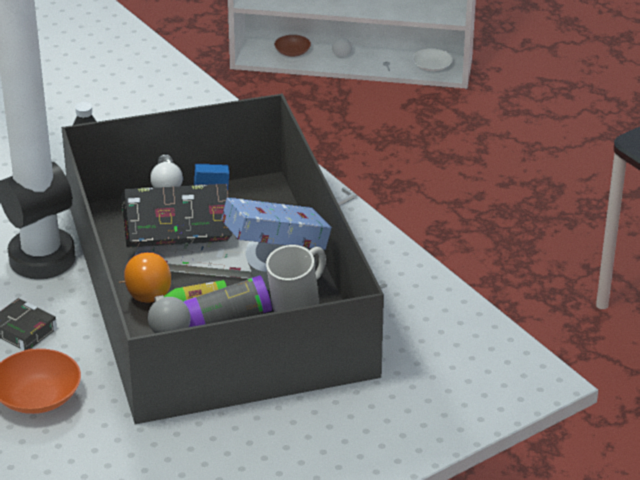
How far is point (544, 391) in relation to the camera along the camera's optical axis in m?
2.851

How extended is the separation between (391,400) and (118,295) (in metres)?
0.520

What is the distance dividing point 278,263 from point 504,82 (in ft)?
7.363

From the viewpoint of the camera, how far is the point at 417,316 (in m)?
3.000

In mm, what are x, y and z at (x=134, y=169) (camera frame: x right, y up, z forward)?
(-333, 126, 3236)

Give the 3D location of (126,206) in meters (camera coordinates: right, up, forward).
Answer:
(-0.328, 0.057, 3.060)

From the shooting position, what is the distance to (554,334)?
4.152 m

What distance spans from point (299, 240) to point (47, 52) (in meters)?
0.977

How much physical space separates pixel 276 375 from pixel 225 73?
2359mm

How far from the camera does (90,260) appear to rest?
3033mm

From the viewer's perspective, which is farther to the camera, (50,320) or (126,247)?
(126,247)

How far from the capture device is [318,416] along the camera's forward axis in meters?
2.803

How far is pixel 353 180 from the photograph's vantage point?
4644 millimetres

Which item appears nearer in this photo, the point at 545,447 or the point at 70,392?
the point at 70,392

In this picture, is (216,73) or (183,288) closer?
(183,288)

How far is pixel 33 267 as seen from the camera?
120.34 inches

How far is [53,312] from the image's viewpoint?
3.006 meters
